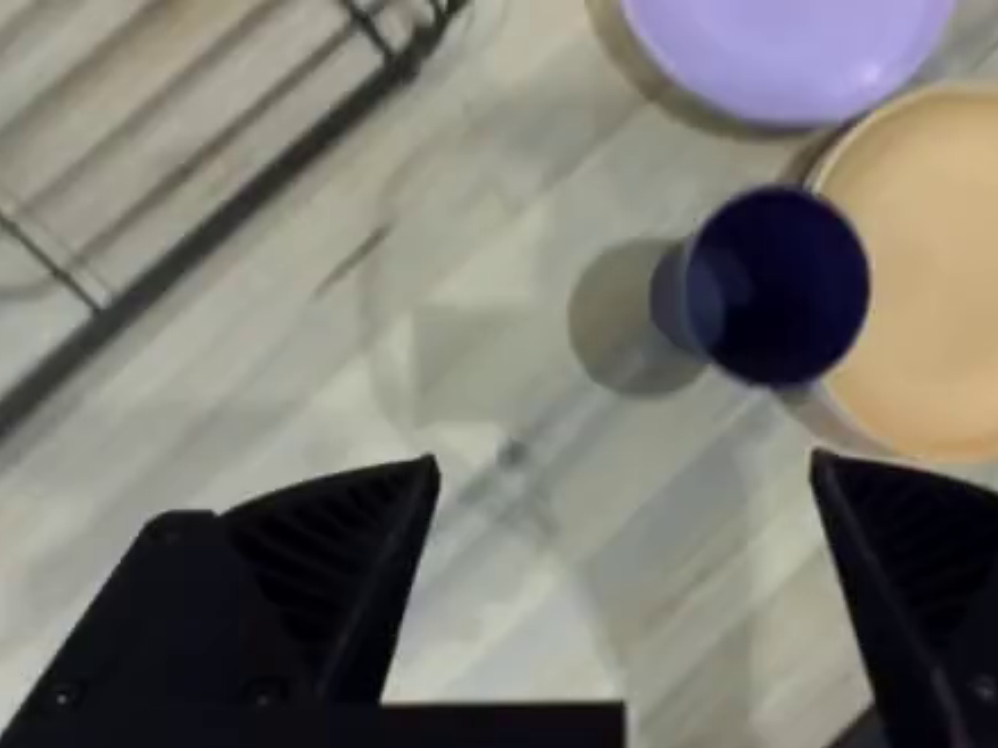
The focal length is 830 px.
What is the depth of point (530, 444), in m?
0.404
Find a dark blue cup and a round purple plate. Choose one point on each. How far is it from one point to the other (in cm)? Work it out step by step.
Dark blue cup: pixel (762, 283), depth ≈ 39.3 cm
Round purple plate: pixel (787, 60), depth ≈ 39.4 cm
Gap in the image plane ≈ 10.7 cm
Depth gap = 39.4 - 39.3 = 0.1 cm
Distance = √(gap in the image plane² + depth gap²) = √(10.7² + 0.1²) = 10.7 cm
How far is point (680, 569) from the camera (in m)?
0.424
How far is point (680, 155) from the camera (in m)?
0.404
